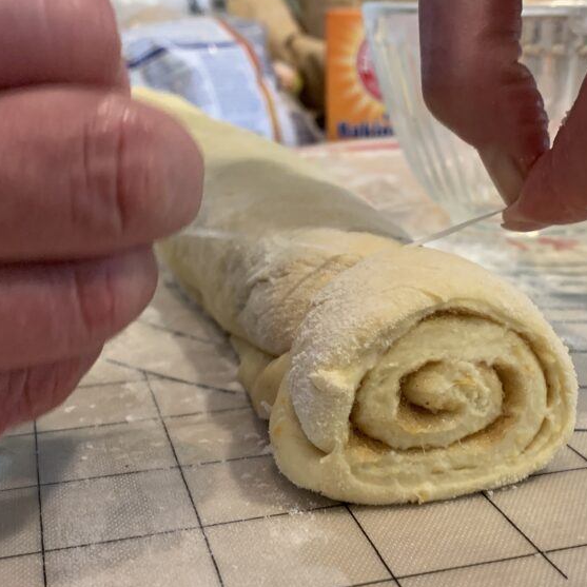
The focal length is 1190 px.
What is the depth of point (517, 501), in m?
0.355
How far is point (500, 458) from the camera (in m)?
0.360
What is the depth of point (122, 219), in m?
0.268
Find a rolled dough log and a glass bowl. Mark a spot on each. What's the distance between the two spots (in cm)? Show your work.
Rolled dough log: pixel (364, 333), depth ~ 34.1 cm
Glass bowl: pixel (446, 151), depth ~ 59.4 cm
Difference in the image plane ~ 11.3 cm
Depth difference = 59.4 - 34.1 = 25.3 cm
Distance = sqrt(difference in the image plane**2 + depth difference**2) = sqrt(11.3**2 + 25.3**2) = 27.7 cm
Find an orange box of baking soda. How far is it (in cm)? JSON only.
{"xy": [352, 80], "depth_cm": 87.9}
